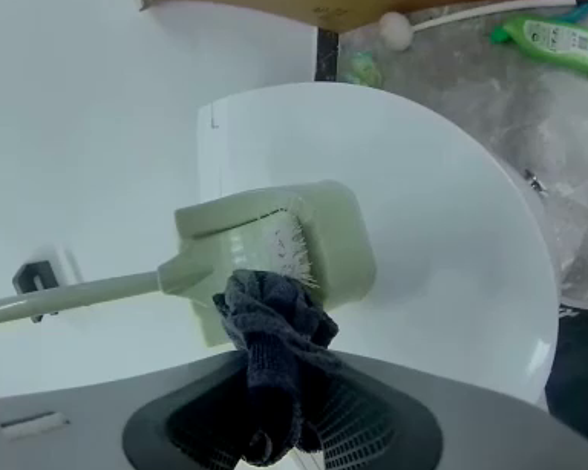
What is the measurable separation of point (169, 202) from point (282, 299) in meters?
0.688

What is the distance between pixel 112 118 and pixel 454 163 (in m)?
0.725

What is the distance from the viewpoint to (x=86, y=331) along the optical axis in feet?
2.104

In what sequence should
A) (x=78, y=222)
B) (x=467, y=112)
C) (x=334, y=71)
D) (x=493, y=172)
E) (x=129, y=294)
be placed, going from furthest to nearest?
(x=334, y=71) > (x=78, y=222) > (x=467, y=112) > (x=129, y=294) > (x=493, y=172)

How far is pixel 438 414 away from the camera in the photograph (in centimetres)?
4.9

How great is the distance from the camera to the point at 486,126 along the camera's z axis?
393mm

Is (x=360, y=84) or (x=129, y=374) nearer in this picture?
(x=360, y=84)

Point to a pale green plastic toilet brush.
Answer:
(274,245)

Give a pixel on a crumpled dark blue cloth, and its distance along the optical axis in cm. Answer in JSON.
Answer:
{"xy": [273, 334], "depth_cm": 8.7}

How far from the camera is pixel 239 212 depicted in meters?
0.146

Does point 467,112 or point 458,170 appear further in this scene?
point 467,112

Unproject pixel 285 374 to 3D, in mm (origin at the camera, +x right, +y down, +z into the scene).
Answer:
(-3, 51, 77)

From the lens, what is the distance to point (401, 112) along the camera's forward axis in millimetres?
108

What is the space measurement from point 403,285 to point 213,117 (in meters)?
0.440

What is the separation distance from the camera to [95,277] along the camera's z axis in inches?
23.98

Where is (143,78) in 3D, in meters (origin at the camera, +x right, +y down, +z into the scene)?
(-0.397, -0.415, 0.472)

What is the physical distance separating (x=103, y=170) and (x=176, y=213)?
24.01 inches

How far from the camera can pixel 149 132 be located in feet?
1.781

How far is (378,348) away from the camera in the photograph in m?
0.158
